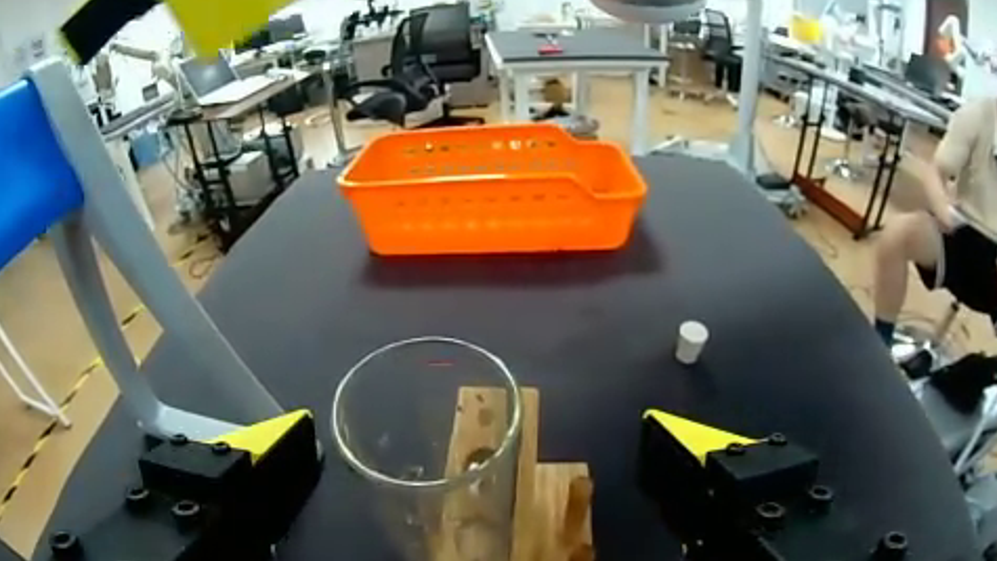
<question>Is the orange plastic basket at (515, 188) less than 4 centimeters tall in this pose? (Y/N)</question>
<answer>N</answer>
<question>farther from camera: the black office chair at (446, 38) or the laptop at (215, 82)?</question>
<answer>My answer is the black office chair.</answer>
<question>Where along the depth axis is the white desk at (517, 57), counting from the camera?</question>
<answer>Close to 157.8 centimeters.</answer>
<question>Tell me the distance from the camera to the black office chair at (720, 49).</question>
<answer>I'd say 356.8 centimeters.</answer>
